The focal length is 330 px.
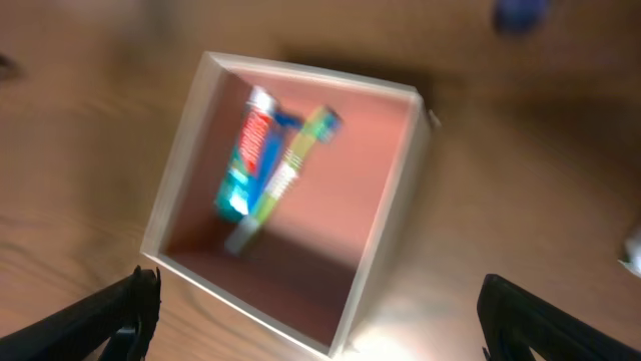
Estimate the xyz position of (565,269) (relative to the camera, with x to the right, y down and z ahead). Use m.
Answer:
(0.189, 0.069, 0.245)

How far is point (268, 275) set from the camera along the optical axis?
33.7 centimetres

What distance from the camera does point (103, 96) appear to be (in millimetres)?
489

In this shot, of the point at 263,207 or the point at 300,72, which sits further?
the point at 263,207

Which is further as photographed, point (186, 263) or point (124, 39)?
point (124, 39)

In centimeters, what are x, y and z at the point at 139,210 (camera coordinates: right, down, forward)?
(-23.5, 4.1, 42.7)

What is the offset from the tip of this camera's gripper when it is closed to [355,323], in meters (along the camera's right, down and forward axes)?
(0.031, 0.085, 0.175)

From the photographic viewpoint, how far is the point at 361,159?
12.50 inches

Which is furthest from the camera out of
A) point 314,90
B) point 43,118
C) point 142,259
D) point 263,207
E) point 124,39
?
point 43,118

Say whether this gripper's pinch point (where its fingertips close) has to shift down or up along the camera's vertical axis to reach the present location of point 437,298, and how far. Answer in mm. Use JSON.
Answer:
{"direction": "down", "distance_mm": 67}

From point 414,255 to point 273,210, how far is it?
148 mm

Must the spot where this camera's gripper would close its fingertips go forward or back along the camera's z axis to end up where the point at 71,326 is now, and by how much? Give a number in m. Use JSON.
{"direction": "back", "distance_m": 0.031}

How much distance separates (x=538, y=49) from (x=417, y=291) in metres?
0.230

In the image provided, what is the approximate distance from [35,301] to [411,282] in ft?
1.821

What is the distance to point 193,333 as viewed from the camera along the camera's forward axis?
0.369 m

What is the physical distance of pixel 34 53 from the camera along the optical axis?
58.2 cm

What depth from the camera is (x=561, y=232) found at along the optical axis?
0.816ft

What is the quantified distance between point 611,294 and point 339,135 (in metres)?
0.248

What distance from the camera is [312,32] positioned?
0.360m

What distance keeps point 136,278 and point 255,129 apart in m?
0.271

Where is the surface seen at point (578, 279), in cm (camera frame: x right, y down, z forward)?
(19.5, 7.5, 24.1)

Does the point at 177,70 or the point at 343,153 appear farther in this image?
the point at 177,70

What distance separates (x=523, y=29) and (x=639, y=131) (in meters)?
0.119

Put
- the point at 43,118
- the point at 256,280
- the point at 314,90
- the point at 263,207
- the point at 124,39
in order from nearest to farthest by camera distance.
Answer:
the point at 314,90 → the point at 256,280 → the point at 263,207 → the point at 124,39 → the point at 43,118

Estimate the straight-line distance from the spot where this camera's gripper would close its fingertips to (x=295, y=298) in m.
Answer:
0.233

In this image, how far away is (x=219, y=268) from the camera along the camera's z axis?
309 mm

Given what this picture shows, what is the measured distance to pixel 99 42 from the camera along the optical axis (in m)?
0.512
